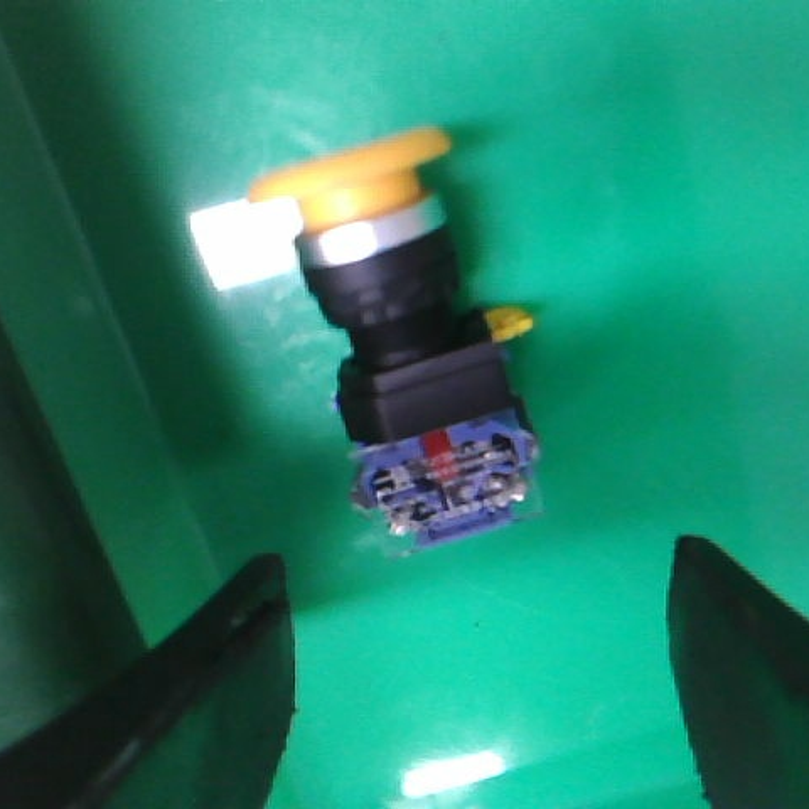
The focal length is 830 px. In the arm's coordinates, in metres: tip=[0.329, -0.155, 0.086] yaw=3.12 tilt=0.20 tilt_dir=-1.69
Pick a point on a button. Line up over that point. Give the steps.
Button: at (398, 348)
Going straight down, the gripper lands at: (486, 510)
Offset right in the picture ≈ -0.016 m
Offset up in the picture ≈ 0.034 m
Picture right, in the arm's axes = (cos(yaw), sin(yaw)) = (cos(3.12), sin(3.12)) = (-1.000, 0.022)
Picture up, in the arm's axes = (-sin(yaw), cos(yaw)) = (-0.022, -1.000)
Move = offset right · picture right + offset up · picture up = -0.016 · (-1.000, 0.022) + 0.034 · (-0.022, -1.000) = (0.015, -0.034) m
New position = tip + move = (0.329, -0.155) + (0.015, -0.034) = (0.344, -0.189) m
Length of the move = √(0.015² + (-0.034)²) = 0.037 m
Lined up before moving (within 0.02 m)? 0.037 ≥ 0.02, so no
